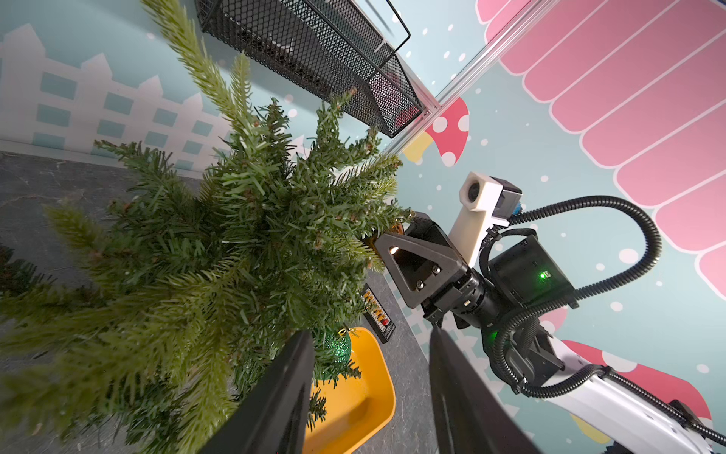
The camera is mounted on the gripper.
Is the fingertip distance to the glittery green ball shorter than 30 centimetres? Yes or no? Yes.
